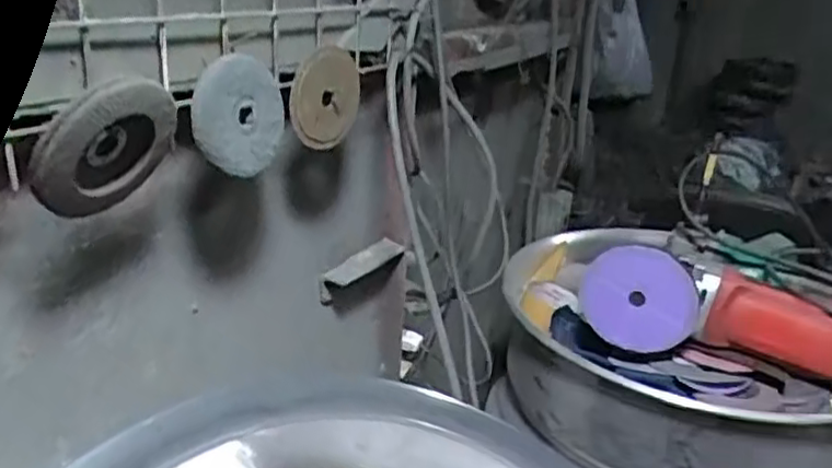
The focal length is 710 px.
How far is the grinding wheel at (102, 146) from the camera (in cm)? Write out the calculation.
Edge pixels: (43, 206), (162, 86)
True size ≈ 10.1 cm
Apparent size = √((162 − 43)² + (206 − 86)²) = 169 px
Depth = focal length × true size ÷ apparent size = 710 × 10.1 ÷ 169 = 42.4 cm
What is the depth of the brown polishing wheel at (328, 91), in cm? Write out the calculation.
Edge pixels: (332, 44), (317, 150)
True size ≈ 9.3 cm
Apparent size = √((332 − 317)² + (150 − 44)²) = 107 px
Depth = focal length × true size ÷ apparent size = 710 × 9.3 ÷ 107 = 61.7 cm
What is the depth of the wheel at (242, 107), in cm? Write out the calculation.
Edge pixels: (237, 53), (237, 177)
True size ≈ 9.1 cm
Apparent size = 177 − 53 = 124 px
Depth = focal length × true size ÷ apparent size = 710 × 9.1 ÷ 124 = 52.1 cm
